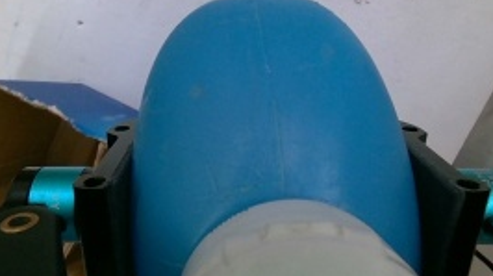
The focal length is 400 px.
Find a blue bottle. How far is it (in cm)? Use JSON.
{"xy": [269, 128], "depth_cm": 7.8}
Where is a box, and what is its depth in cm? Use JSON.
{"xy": [8, 141], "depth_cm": 34.2}
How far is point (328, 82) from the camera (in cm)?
8.5
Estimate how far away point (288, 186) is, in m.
0.074
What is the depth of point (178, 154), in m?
0.081
